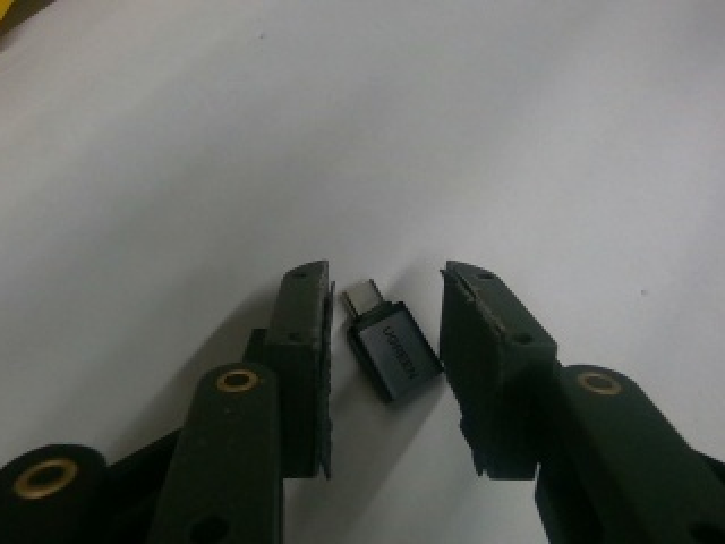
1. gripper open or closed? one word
Open
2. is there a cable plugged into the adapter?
No, nothing is plugged into it.
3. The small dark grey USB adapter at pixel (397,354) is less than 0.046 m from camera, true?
no
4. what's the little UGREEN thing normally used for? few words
connecting USB devices
